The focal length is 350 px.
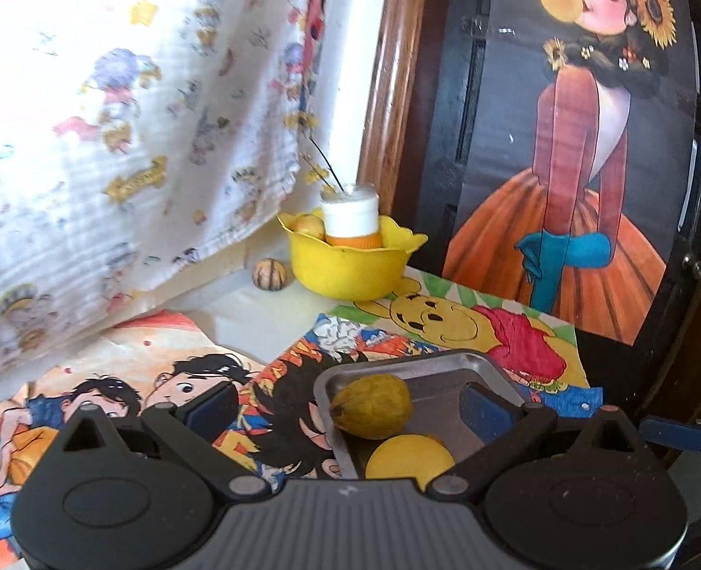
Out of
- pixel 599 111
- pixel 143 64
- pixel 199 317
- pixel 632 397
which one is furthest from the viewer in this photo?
pixel 632 397

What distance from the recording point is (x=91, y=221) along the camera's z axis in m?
0.206

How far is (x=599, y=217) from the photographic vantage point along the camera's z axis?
658 mm

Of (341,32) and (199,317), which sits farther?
(341,32)

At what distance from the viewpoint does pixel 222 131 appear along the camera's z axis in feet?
1.172

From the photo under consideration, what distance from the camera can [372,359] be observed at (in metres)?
0.383

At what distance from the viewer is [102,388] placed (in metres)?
0.252

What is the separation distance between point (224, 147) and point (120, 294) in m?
0.206

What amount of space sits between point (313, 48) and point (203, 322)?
455 millimetres

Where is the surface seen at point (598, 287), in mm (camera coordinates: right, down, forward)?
(622, 0, 707)

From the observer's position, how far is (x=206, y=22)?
0.741ft

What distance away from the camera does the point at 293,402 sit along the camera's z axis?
30.1 centimetres

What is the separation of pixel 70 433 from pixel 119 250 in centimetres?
22.8

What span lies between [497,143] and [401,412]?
0.685 metres

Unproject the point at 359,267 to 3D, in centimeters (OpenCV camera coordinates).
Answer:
(1.2, -2.2, 45.0)

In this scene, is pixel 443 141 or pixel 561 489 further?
pixel 443 141

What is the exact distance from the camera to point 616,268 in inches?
26.54

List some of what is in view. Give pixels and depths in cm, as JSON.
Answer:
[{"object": "small fruit", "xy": [310, 224], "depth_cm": 49.5}, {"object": "greenish lemon", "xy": [372, 406], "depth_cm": 24.8}]
